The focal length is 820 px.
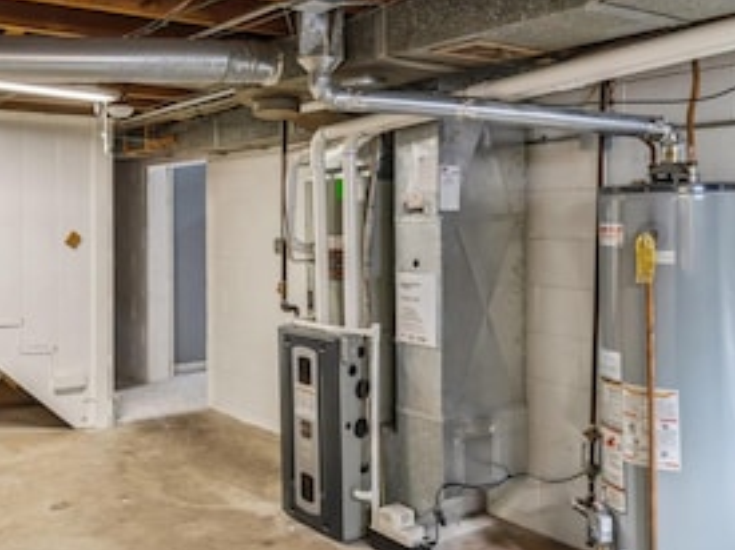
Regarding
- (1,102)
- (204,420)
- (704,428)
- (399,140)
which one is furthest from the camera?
(204,420)

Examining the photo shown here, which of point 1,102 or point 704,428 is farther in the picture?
point 1,102

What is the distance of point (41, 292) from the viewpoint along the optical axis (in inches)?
201

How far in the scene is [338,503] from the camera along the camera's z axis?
138 inches

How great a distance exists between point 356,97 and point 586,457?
161 centimetres

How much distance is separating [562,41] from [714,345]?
110cm

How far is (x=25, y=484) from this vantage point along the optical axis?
4.09m

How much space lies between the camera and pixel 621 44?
114 inches

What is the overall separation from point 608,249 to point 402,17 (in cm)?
107

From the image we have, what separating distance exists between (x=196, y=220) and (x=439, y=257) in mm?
4378

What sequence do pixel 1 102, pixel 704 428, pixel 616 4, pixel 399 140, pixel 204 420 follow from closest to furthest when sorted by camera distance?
1. pixel 616 4
2. pixel 704 428
3. pixel 399 140
4. pixel 1 102
5. pixel 204 420

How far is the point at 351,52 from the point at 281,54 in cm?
28

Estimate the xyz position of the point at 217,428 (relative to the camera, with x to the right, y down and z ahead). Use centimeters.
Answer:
(-101, 101, 535)

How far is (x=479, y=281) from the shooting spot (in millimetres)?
3495

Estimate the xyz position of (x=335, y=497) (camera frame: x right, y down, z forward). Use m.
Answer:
(-0.16, 0.94, 3.51)

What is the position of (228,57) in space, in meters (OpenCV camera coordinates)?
(-0.49, -0.76, 2.79)

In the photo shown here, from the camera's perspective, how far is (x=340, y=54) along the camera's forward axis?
9.50 feet

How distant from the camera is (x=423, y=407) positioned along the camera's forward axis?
3.47m

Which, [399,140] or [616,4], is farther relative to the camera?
[399,140]

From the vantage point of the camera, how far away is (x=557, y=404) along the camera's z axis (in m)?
3.65

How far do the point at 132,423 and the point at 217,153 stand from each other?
1.93 m

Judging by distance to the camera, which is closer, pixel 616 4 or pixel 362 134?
pixel 616 4

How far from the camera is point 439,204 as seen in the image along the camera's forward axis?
10.8 ft
